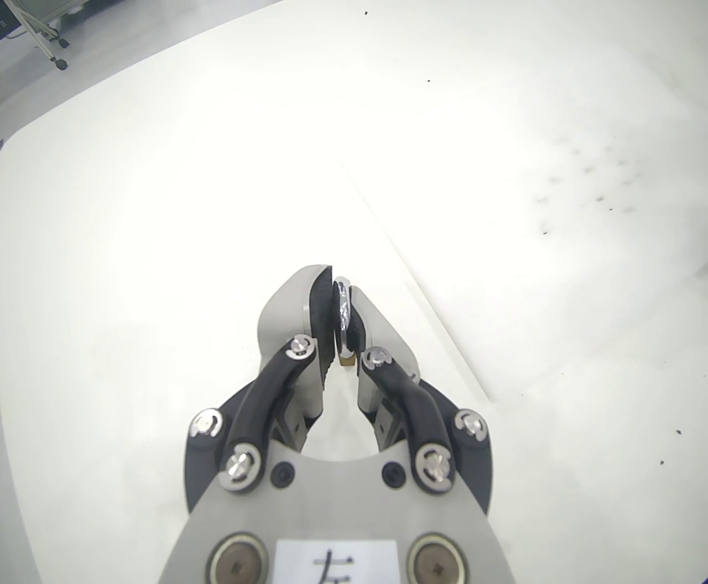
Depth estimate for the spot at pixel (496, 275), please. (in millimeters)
Close to 169 mm.
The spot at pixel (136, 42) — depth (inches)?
I'd say 57.7 in.
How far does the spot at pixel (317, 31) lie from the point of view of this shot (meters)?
I'd say 0.244 m.
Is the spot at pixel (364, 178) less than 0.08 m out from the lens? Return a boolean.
False
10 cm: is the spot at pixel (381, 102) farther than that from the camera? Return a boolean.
True
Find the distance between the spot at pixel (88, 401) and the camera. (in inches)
6.6 in.
